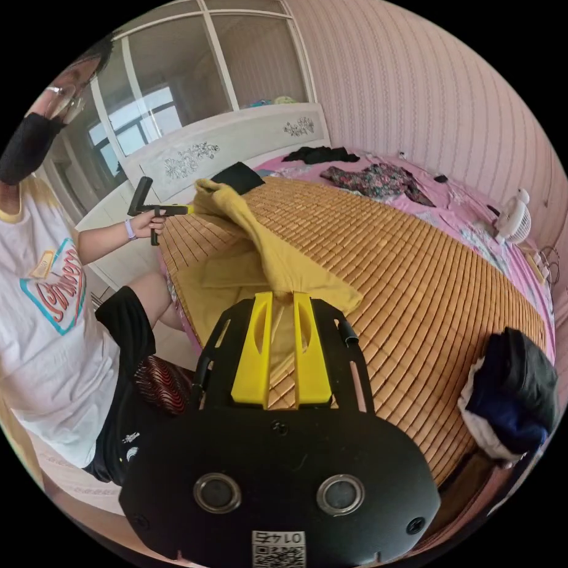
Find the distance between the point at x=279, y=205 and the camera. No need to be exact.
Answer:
The depth is 0.70 metres.
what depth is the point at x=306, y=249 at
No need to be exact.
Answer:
It's 0.49 metres away.
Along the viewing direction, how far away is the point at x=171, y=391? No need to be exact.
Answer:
The depth is 0.39 metres.
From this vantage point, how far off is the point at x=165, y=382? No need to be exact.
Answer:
Approximately 0.40 metres.
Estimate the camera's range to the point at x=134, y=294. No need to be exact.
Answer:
It's roughly 0.42 metres from the lens.
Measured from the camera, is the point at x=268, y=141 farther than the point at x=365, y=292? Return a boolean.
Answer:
True
